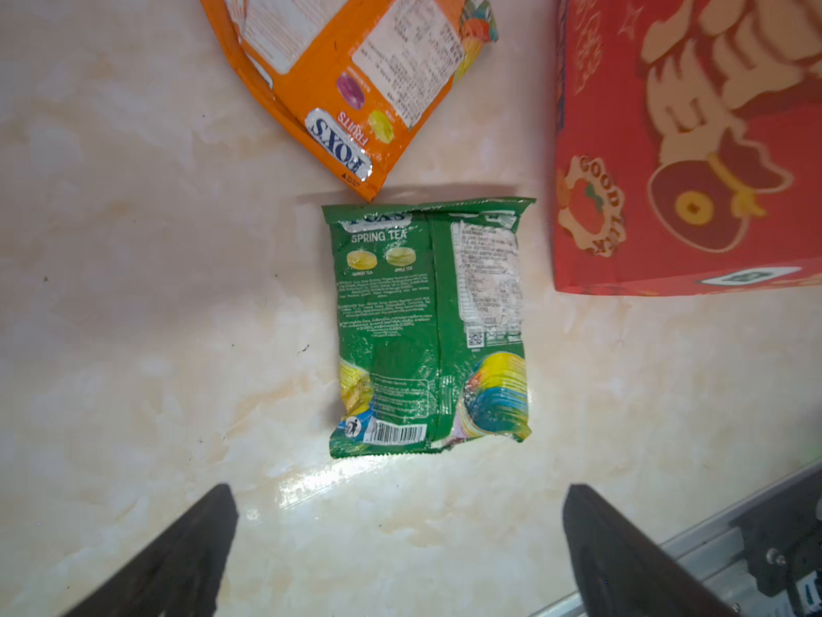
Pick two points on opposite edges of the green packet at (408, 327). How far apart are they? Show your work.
Actual size ~ 11.6 cm
Edge pixels: (338, 329), (520, 325)
Size in the image = sqrt((520 - 338)**2 + (329 - 325)**2) = 182 px
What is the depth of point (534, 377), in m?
0.257
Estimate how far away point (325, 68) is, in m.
0.189
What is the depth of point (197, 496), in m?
0.212
